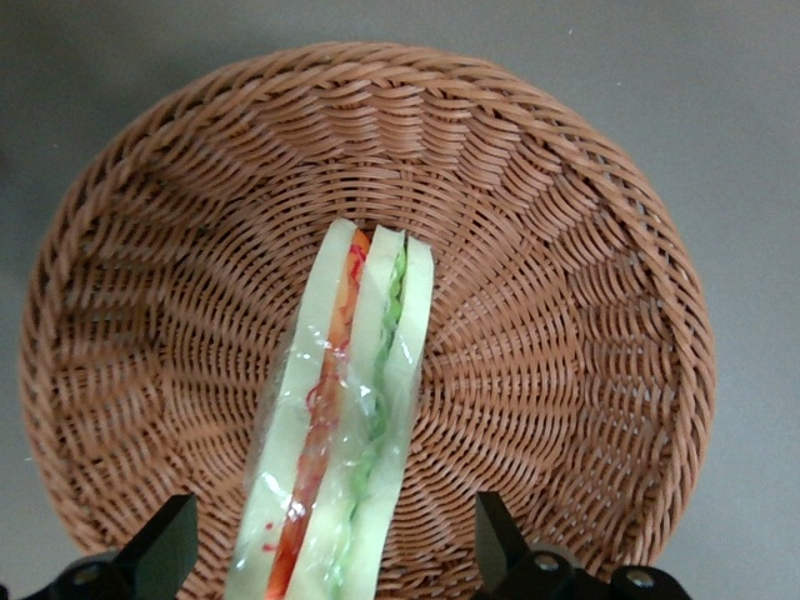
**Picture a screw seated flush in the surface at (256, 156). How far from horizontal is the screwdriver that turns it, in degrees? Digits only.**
37

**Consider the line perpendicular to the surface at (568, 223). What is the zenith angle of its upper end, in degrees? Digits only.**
46

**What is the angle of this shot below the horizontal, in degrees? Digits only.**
80

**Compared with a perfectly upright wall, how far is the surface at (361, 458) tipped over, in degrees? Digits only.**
60

